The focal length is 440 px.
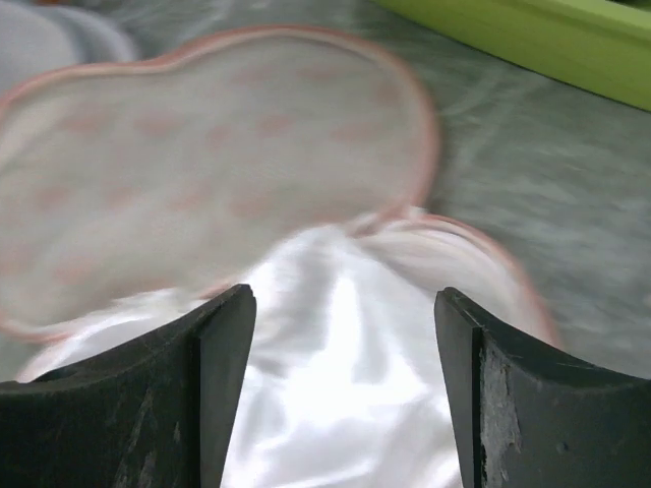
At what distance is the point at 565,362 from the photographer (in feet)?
0.253

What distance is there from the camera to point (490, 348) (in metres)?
0.086

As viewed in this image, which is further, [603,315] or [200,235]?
[200,235]

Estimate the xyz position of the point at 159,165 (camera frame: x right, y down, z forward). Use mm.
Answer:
(-112, -53, 307)

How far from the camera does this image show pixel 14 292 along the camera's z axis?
28.9 centimetres

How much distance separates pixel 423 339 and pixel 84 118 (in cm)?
27.2

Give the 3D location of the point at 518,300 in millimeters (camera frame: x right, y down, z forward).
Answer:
(88, 26, 193)

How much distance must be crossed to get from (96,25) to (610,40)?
358mm

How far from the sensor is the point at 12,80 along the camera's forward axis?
34.7cm

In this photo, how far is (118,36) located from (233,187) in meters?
0.175

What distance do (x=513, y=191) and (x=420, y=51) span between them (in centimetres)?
12.5

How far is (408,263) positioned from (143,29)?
0.326m

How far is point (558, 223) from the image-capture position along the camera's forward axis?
0.771ft

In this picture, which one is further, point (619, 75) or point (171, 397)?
point (619, 75)

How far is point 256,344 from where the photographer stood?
0.710 feet

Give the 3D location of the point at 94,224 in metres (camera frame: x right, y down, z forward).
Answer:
(-0.150, -0.013, 0.299)

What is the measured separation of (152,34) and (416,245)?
1.026ft

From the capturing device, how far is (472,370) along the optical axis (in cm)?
9.8

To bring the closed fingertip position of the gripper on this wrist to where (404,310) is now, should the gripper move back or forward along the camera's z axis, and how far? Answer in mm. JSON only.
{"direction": "forward", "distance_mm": 61}

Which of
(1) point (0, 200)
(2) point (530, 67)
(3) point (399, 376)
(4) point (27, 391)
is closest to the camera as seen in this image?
(4) point (27, 391)

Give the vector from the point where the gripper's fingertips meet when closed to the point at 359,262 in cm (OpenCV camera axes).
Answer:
(1.1, -0.9, 7.0)

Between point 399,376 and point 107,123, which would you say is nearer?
point 399,376

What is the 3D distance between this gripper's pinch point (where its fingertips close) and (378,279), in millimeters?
72

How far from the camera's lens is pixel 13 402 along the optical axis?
0.050 m

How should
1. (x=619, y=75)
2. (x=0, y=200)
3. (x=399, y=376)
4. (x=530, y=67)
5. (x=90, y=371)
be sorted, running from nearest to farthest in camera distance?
(x=90, y=371)
(x=399, y=376)
(x=619, y=75)
(x=530, y=67)
(x=0, y=200)

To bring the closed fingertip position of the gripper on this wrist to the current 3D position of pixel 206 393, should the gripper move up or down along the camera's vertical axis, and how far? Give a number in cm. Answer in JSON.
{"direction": "down", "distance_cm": 1.8}

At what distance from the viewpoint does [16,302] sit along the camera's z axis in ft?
0.942
